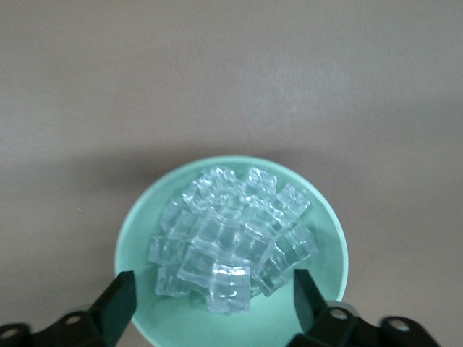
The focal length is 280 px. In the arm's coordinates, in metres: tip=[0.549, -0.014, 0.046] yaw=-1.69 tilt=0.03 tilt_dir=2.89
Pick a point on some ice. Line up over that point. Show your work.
Ice: at (228, 296)
Where the gripper would land: (216, 259)
Gap right in the image ≈ 0.007 m
Gap up in the image ≈ -0.027 m
Image right, in the arm's axes = (cos(yaw), sin(yaw)) = (cos(-1.69), sin(-1.69)) = (-0.119, -0.993)
Image up, in the arm's axes = (-sin(yaw), cos(yaw)) = (0.993, -0.119)
Move = gap right * image right + gap up * image up = 0.007 * (-0.119, -0.993) + (-0.027) * (0.993, -0.119) = (-0.028, -0.004) m
New position = tip + move = (0.549, -0.014) + (-0.028, -0.004) = (0.521, -0.018) m
Distance to move = sqrt((-0.028)^2 + (-0.004)^2) = 0.028 m
Already lined up (within 0.02 m)? 0.028 >= 0.02, so no
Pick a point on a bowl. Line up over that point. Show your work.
Bowl: at (169, 322)
Where the gripper would land: (216, 259)
Gap right in the image ≈ -0.032 m
Gap up in the image ≈ -0.038 m
Image right, in the arm's axes = (cos(yaw), sin(yaw)) = (cos(-1.69), sin(-1.69)) = (-0.119, -0.993)
Image up, in the arm's axes = (-sin(yaw), cos(yaw)) = (0.993, -0.119)
Move = gap right * image right + gap up * image up = -0.032 * (-0.119, -0.993) + (-0.038) * (0.993, -0.119) = (-0.034, 0.036) m
New position = tip + move = (0.549, -0.014) + (-0.034, 0.036) = (0.515, 0.022) m
Distance to move = sqrt((-0.034)^2 + 0.036^2) = 0.050 m
Already lined up (within 0.02 m)? 0.050 >= 0.02, so no
